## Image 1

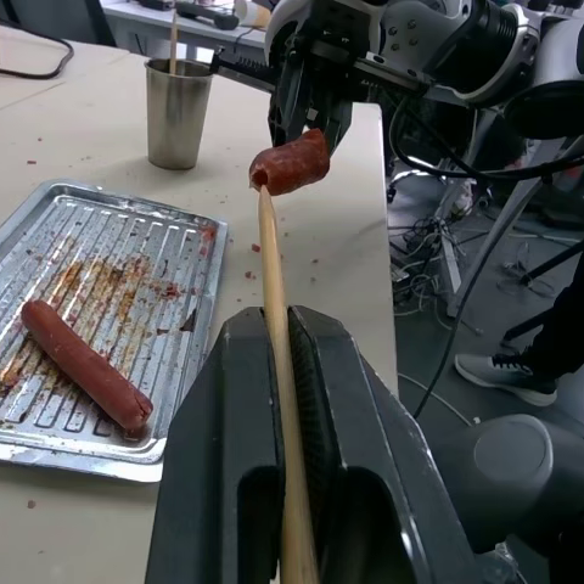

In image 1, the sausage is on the left.
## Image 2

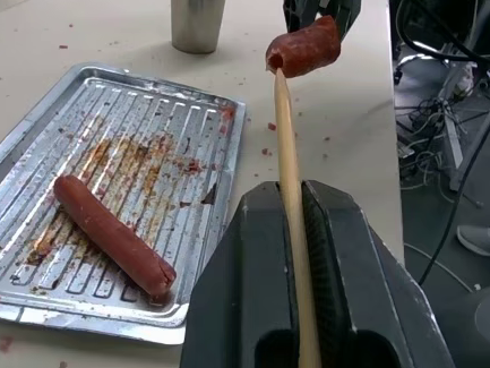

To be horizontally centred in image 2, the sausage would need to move right.
